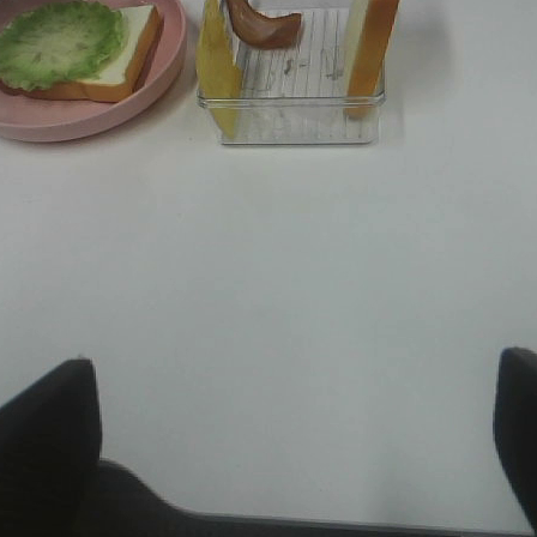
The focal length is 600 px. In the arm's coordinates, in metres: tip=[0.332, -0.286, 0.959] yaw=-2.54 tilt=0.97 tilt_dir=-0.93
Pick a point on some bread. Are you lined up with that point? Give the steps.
Bread: at (114, 84)
Going straight down, the gripper lands: below the picture
Error right in the picture ≈ -0.141 m
Error up in the picture ≈ 0.323 m
Picture right, in the arm's axes = (cos(yaw), sin(yaw)) = (cos(-2.54), sin(-2.54)) = (-0.824, -0.566)
Picture up, in the arm's axes = (-sin(yaw), cos(yaw)) = (0.566, -0.824)
Move = error right * picture right + error up * picture up = -0.141 * (-0.824, -0.566) + 0.323 * (0.566, -0.824) = (0.299, -0.186) m
Goal = tip + move = (0.332, -0.286) + (0.299, -0.186) = (0.631, -0.472) m
Distance to move = sqrt(0.299^2 + (-0.186)^2) = 0.352 m
Lined up (within 0.02 m)? 0.352 >= 0.02, so no
